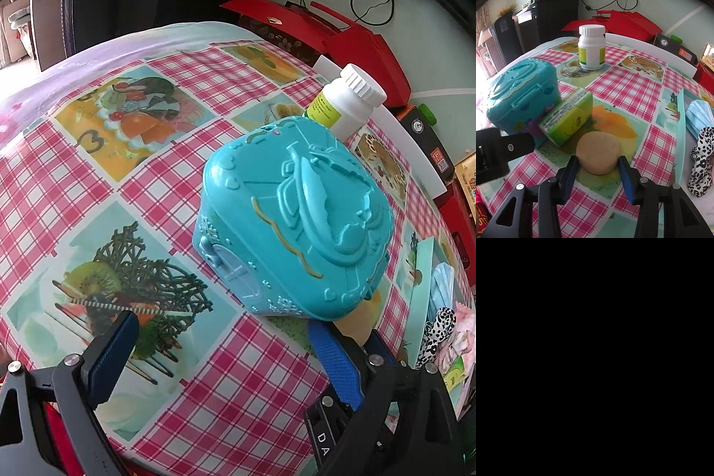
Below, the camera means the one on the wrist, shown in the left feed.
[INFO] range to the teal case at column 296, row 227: 7.1 cm
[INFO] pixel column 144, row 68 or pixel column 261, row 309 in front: pixel column 261, row 309
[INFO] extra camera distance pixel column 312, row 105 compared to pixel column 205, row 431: 11.0 cm
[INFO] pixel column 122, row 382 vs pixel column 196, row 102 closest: pixel column 122, row 382
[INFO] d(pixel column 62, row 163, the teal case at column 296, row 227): 17.5 cm
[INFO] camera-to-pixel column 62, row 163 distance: 13.0 cm
